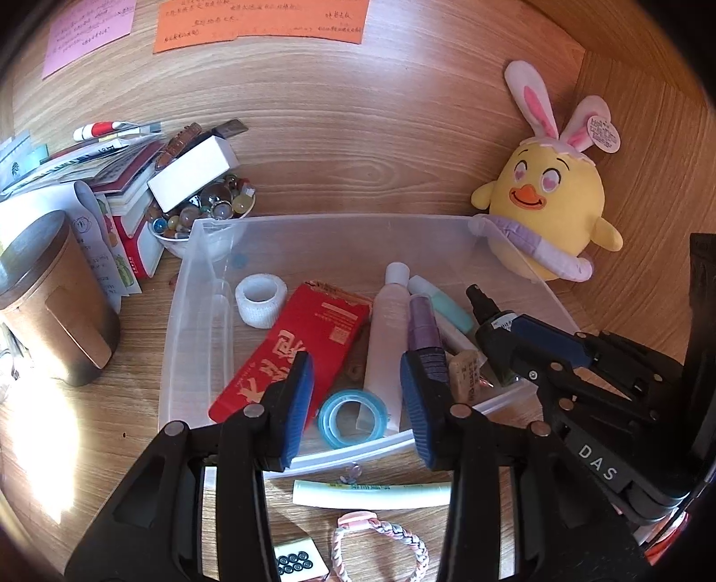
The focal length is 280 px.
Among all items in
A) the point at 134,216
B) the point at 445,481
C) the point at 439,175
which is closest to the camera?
the point at 445,481

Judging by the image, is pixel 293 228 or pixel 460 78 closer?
pixel 293 228

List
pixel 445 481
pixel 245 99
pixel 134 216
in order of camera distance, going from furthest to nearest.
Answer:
pixel 245 99, pixel 134 216, pixel 445 481

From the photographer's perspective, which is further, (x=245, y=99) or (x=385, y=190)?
(x=385, y=190)

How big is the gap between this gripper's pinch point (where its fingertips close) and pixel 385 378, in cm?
5.0

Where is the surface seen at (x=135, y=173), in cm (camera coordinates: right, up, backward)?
(-17.6, 9.2, -14.9)

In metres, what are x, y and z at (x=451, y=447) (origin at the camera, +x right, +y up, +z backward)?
(0.026, -0.045, -0.065)

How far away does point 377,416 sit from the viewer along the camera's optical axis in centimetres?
14.5

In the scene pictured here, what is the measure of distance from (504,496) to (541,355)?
0.378 ft

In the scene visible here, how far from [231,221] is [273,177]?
128 millimetres

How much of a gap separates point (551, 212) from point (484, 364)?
17.6cm

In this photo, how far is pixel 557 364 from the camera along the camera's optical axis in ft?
0.343

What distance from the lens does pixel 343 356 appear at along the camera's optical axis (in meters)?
0.171

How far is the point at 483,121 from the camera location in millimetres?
272

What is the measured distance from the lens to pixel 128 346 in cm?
16.5

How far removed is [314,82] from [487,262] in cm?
24.8

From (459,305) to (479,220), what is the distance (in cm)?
8.3

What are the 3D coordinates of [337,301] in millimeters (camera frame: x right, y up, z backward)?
(-15, -9, -193)

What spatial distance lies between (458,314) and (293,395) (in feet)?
0.583

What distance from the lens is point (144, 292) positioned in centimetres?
20.5

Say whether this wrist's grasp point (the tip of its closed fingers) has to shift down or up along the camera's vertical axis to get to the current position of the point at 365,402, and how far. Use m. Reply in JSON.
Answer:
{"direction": "down", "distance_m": 0.030}

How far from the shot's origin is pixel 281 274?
0.222m

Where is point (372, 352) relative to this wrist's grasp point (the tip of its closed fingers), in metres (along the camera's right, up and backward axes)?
(0.010, -0.008, -0.053)

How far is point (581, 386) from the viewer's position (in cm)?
8.4

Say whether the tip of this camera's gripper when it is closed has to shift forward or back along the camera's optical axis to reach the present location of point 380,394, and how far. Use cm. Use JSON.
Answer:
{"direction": "forward", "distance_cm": 3.1}

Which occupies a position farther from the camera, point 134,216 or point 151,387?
point 134,216

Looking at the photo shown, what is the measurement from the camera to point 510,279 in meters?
0.220
